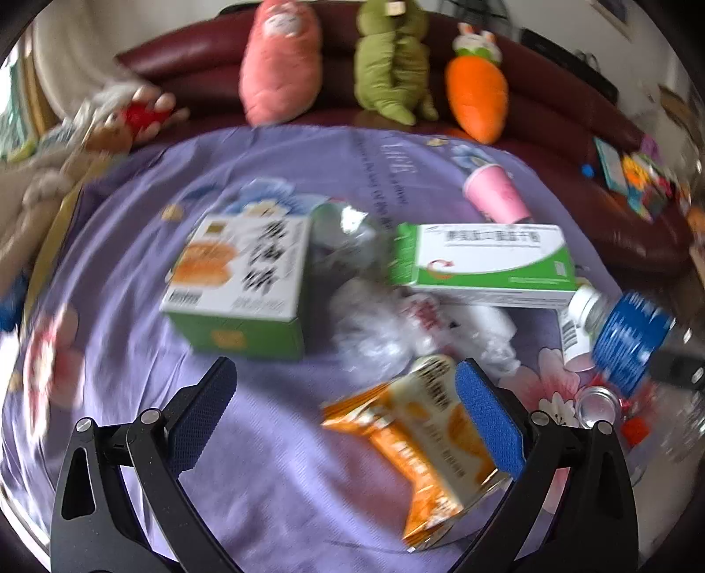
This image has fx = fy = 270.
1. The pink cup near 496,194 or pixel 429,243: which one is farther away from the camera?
The pink cup near 496,194.
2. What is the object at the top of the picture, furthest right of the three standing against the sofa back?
An orange carrot-shaped plush toy
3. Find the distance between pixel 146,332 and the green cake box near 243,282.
13.8 centimeters.
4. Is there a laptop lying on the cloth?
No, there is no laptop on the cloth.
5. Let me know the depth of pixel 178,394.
7.4 centimeters.
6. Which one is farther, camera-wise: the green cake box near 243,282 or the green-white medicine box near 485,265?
The green-white medicine box.
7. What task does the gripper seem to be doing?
Picking up a packaged item
